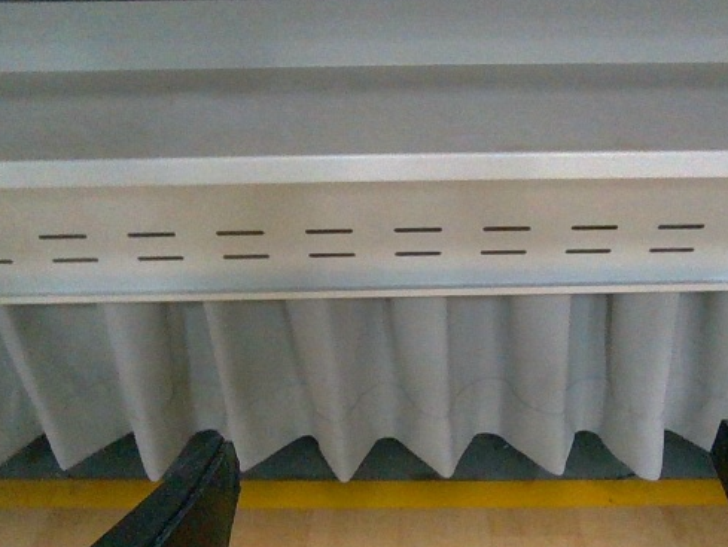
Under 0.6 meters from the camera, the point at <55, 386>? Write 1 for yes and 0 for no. 0
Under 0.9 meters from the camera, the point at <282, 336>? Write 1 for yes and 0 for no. 1
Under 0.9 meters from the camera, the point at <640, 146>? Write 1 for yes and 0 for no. 1
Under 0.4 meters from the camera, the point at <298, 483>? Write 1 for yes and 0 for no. 0
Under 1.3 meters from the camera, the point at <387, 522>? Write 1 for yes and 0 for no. 1
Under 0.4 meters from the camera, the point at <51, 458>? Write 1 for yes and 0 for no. 0
